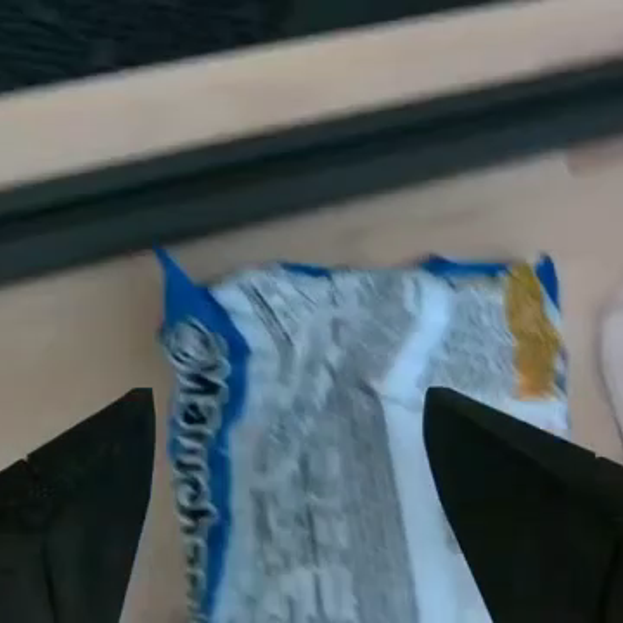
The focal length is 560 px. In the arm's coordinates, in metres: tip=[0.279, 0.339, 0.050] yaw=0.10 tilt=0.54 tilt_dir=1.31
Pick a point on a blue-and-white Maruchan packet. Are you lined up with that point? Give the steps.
Blue-and-white Maruchan packet: at (364, 431)
Spot straight below the gripper: (268, 412)
Gap right in the image ≈ 0.023 m
Gap up in the image ≈ -0.004 m
Image right, in the arm's axes = (cos(yaw), sin(yaw)) = (cos(0.10), sin(0.10)) = (0.995, 0.100)
Image up, in the arm's axes = (-sin(yaw), cos(yaw)) = (-0.100, 0.995)
Move = gap right * image right + gap up * image up = 0.023 * (0.995, 0.100) + (-0.004) * (-0.100, 0.995) = (0.023, -0.002) m
New position = tip + move = (0.279, 0.339) + (0.023, -0.002) = (0.302, 0.337) m
Length of the move = sqrt(0.023^2 + (-0.002)^2) = 0.023 m
Lined up (within 0.02 m)? 0.023 >= 0.02, so no
